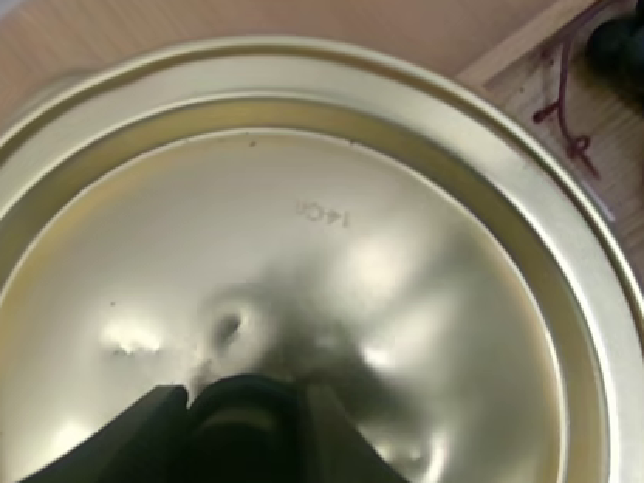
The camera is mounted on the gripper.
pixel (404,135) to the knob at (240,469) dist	7.8 cm
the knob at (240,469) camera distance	10.7 cm
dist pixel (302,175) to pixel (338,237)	1.7 cm
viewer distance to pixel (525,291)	13.6 cm
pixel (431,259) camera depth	13.8 cm
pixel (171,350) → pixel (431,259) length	6.4 cm
